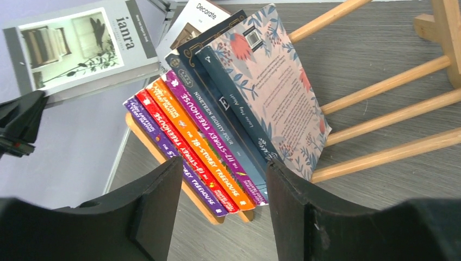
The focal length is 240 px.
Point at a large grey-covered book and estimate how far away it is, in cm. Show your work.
Pixel: (82, 50)
Edges: (14, 68), (147, 31)
Size in pixels = √((147 - 14)² + (68 - 31)²) = 138 px
True size ≈ 21.8 cm
Depth = focal length · true size / size in pixels = 240 · 21.8 / 138 = 37.9 cm
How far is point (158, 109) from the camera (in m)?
0.258
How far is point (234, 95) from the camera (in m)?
0.234
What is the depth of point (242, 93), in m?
0.231
